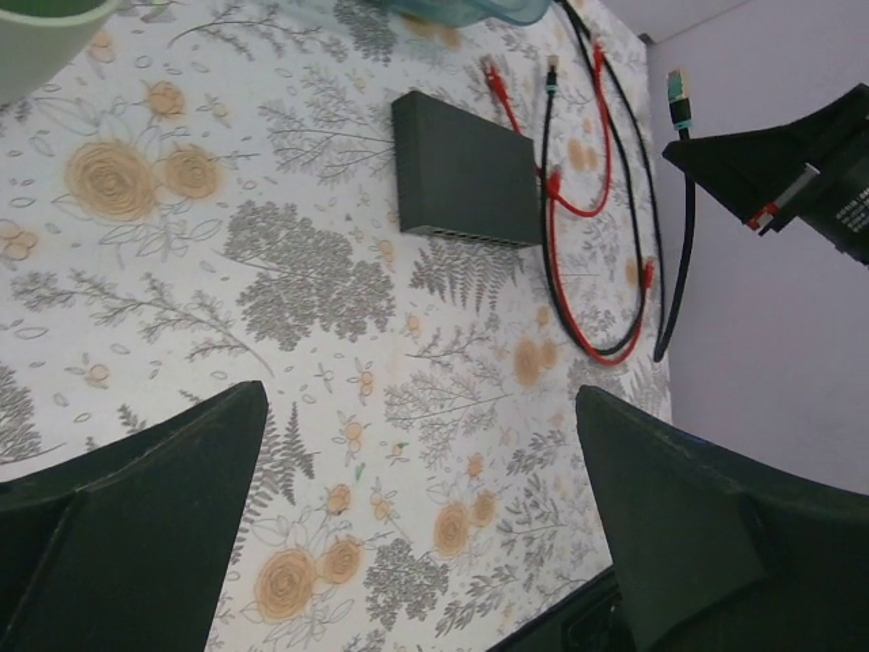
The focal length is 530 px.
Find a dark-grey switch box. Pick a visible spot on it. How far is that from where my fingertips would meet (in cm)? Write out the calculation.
Where the fingertips would meet: at (419, 395), depth ≈ 14.9 cm
Dark-grey switch box: at (466, 169), depth ≈ 42.0 cm
Forward = object depth − fingertip depth = 42.0 − 14.9 = 27.1 cm
Right of the fingertips ≈ 3.5 cm
Down from the fingertips ≈ -14.5 cm
Total distance = √(forward² + right² + down²) = √(27.1² + 3.5² + (-14.5)²) = 30.9 cm
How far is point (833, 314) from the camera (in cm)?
67.8
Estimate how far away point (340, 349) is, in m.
0.35
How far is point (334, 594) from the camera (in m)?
0.33
